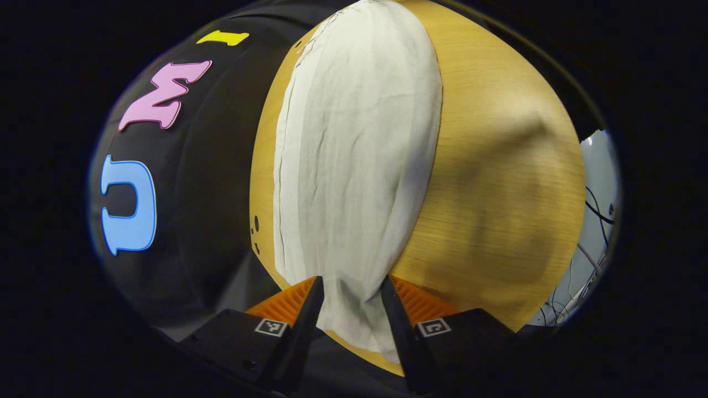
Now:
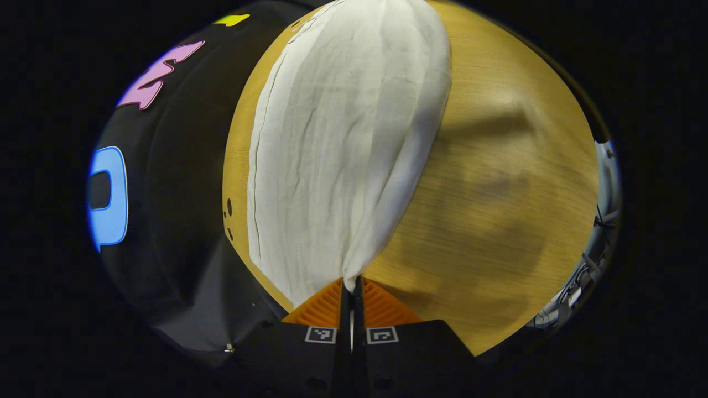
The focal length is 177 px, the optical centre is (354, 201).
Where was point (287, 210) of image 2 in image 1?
[309, 216]
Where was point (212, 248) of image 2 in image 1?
[239, 261]
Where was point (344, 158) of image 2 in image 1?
[353, 167]
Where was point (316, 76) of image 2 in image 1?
[325, 99]
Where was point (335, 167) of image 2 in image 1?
[346, 174]
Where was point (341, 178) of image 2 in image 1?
[351, 183]
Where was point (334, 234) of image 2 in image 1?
[348, 232]
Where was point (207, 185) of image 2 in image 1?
[234, 202]
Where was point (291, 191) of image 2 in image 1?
[312, 199]
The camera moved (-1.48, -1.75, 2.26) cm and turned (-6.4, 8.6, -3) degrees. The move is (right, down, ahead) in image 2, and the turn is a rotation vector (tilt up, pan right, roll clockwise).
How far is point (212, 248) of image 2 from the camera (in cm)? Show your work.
In image 1: (239, 261)
Lens distortion: too large to triangulate
Estimated depth ≈ 49.0 cm
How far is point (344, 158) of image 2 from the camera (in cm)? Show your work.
In image 1: (353, 167)
Lens distortion: too large to triangulate
Estimated depth ≈ 12.9 cm
